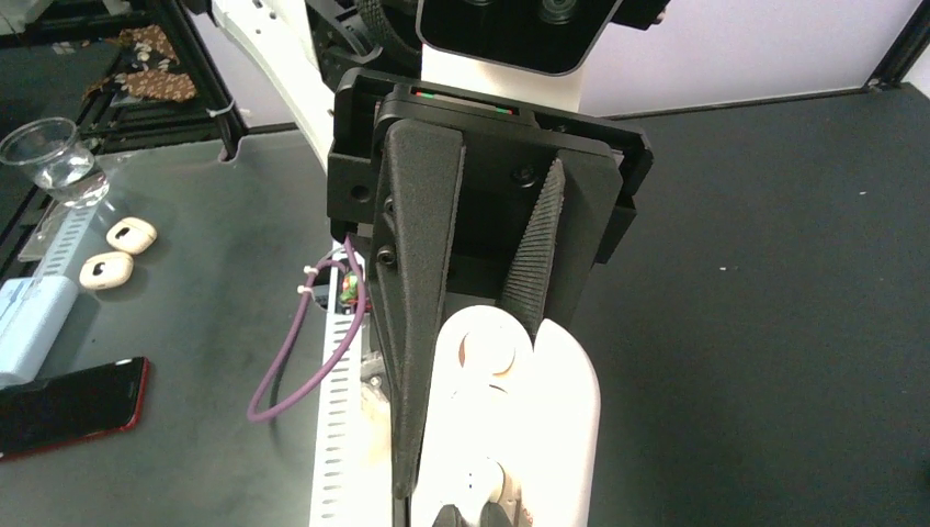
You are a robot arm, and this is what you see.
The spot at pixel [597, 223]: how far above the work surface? It's 0.336 m up.
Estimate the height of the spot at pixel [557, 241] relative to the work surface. Its height is 0.335 m.
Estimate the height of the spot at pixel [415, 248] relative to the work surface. It's 0.340 m up.
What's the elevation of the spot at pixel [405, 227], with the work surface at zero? It's 0.343 m up.
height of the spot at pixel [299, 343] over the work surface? It's 0.000 m up.
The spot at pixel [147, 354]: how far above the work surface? Its height is 0.000 m.
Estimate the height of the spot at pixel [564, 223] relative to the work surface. Its height is 0.337 m.
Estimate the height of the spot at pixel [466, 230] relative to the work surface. It's 0.315 m up.
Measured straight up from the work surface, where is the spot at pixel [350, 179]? Its height is 0.333 m.
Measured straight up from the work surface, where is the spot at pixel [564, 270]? It's 0.330 m up.
